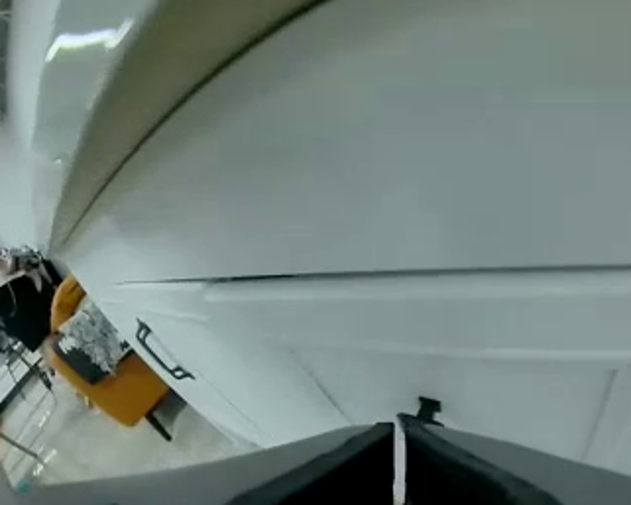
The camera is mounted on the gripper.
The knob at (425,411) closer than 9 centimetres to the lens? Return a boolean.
False
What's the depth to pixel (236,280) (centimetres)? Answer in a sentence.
Pixel (236,280) appears at a camera distance of 17.4 centimetres.
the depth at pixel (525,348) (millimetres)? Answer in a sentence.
The distance between the lens and pixel (525,348) is 84 millimetres.
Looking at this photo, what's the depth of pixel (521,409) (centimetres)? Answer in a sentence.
Measured from the camera, pixel (521,409) is 10.8 centimetres away.
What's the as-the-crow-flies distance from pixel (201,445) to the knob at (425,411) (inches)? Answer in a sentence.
The actual distance between pixel (201,445) and the knob at (425,411) is close to 46.5 inches.
